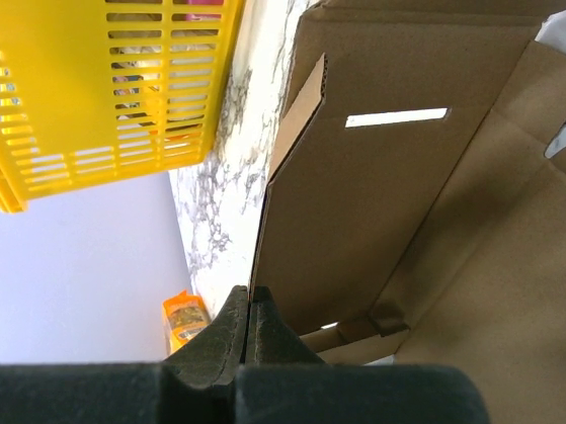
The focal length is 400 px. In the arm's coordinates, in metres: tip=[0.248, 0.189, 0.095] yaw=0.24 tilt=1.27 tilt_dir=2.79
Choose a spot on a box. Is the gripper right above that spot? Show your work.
Box: at (434, 237)
Spot straight below the gripper: (429, 267)
Gap right in the picture ~ 0.002 m
Gap up in the picture ~ 0.015 m
Picture right, in the arm's axes = (cos(yaw), sin(yaw)) = (cos(0.24), sin(0.24)) = (0.971, 0.238)
Picture up, in the arm's axes = (-sin(yaw), cos(yaw)) = (-0.238, 0.971)
Move = gap right * picture right + gap up * picture up = 0.002 * (0.971, 0.238) + 0.015 * (-0.238, 0.971) = (-0.002, 0.015) m
New position = tip + move = (0.248, 0.189) + (-0.002, 0.015) = (0.246, 0.204) m
Distance to move = sqrt((-0.002)**2 + 0.015**2) = 0.015 m
Lined up (within 0.02 m)? 0.015 < 0.02, so yes
